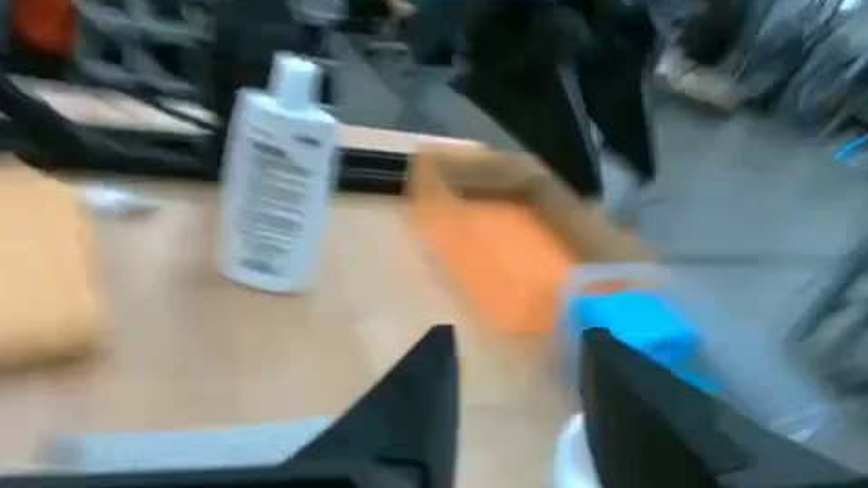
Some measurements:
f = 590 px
Which of the white cap at (293, 81) or the white bottle at (280, 143) would a compact lightbox more easily hold for photographing?
A. the white bottle
B. the white cap
Answer: B
Suppose the robot wants the white cap at (293, 81) to leave its view as fast as possible. Should it rotate the camera left or right?
A. left
B. right
Answer: B
Sliding the camera sideways to get the white cap at (293, 81) out of the shot quickest, which way should it move, left or right?
A. left
B. right
Answer: B
Would you advise leaving a bigger empty area for the white bottle at (280, 143) than for the white cap at (293, 81) on a desk?
A. no
B. yes
Answer: B
